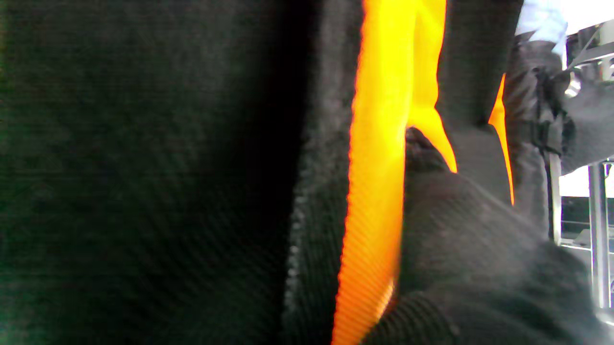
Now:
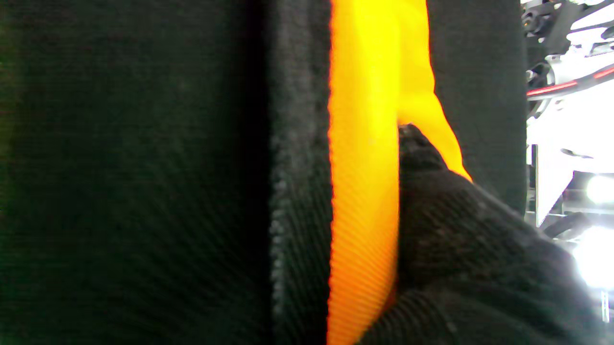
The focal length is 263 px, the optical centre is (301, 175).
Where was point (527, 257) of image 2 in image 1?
on the gripper
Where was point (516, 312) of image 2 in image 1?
on the gripper
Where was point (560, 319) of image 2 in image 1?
on the gripper
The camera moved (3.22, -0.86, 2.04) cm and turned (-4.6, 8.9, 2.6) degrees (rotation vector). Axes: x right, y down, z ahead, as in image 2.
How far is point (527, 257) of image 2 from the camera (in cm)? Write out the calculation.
Match in image 1: it moves with the camera, so can't triangulate
Depth ≈ 7.2 cm
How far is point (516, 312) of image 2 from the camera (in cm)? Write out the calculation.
Match in image 1: it moves with the camera, so can't triangulate
Depth ≈ 6.8 cm
